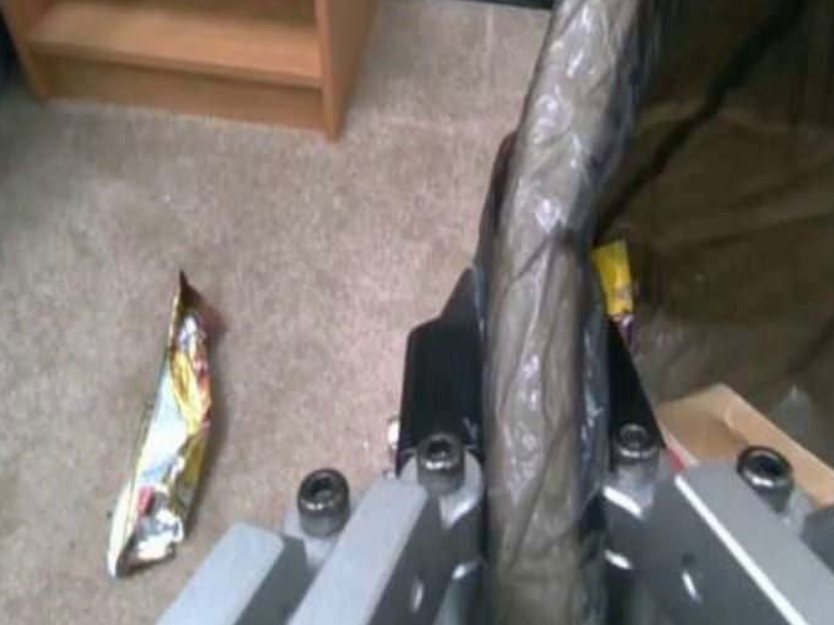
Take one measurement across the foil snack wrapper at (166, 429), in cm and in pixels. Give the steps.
True size ≈ 6.2 cm
Edge pixels: (143, 423), (209, 441)
Apparent size = sqrt((209 - 143)^2 + (441 - 423)^2) = 68 px
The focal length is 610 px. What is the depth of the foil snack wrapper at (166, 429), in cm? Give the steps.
Depth = focal length * true size / apparent size = 610 * 6.2 / 68 = 55.6 cm
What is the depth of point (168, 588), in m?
0.473
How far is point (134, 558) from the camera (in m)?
0.482
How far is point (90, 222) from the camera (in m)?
0.677
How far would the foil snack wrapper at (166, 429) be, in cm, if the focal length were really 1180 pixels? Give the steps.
Depth = focal length * true size / apparent size = 1180 * 6.2 / 68 = 107.6 cm
